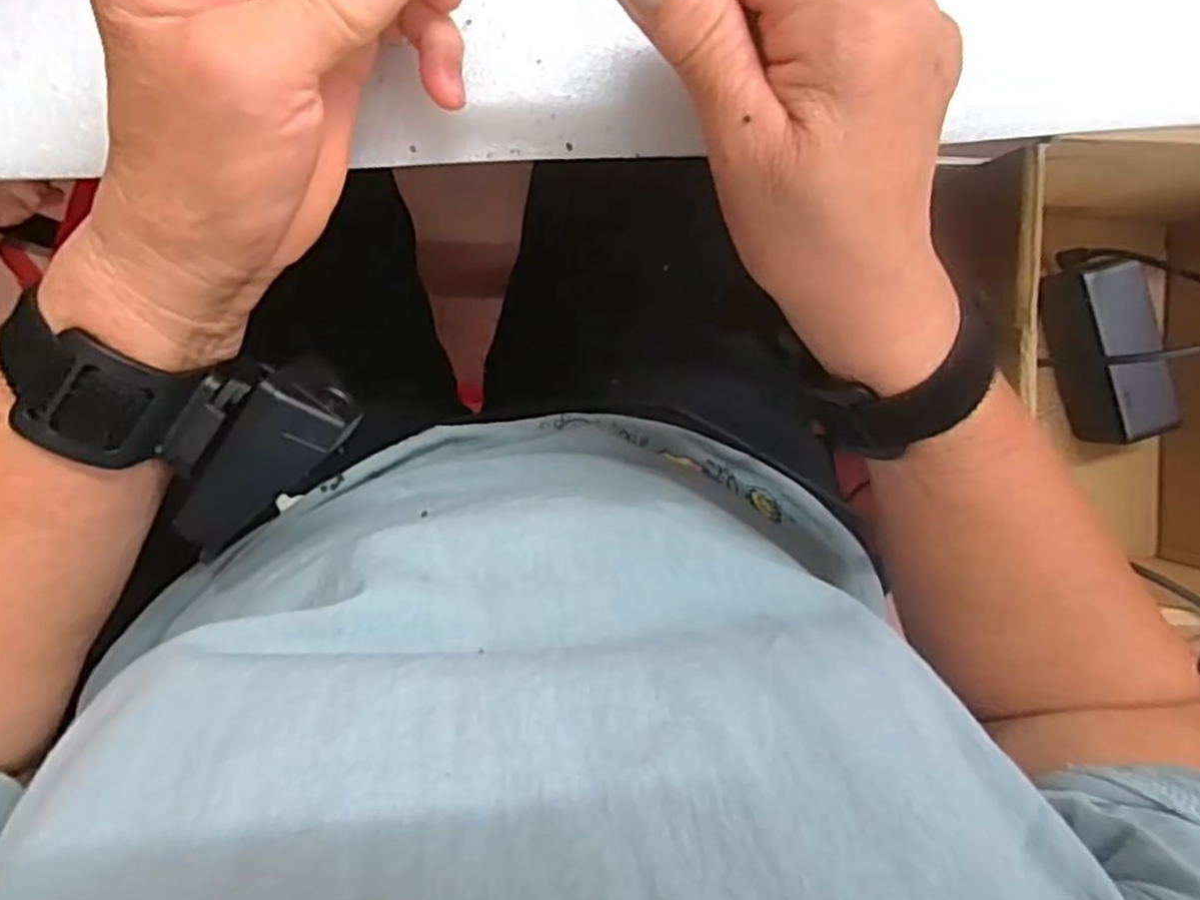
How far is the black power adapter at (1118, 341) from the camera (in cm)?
56.8
